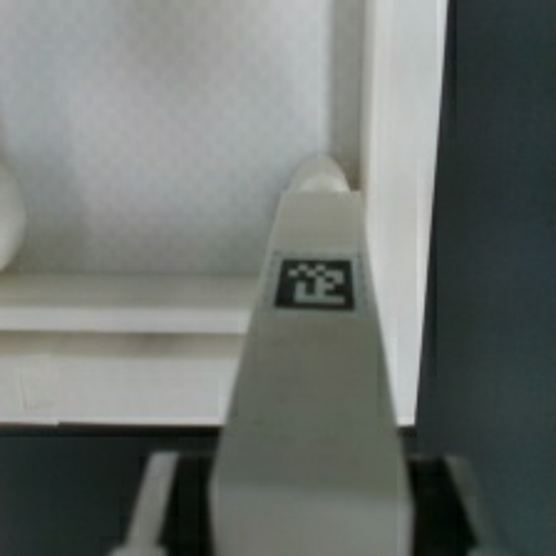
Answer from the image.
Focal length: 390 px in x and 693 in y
[INFO] depth order the spot at pixel 274,170 vs the spot at pixel 420,167 - farther: the spot at pixel 274,170
[INFO] greater camera distance (the spot at pixel 517,393, the spot at pixel 227,68): the spot at pixel 517,393
[INFO] depth of the spot at pixel 157,53: 181 mm
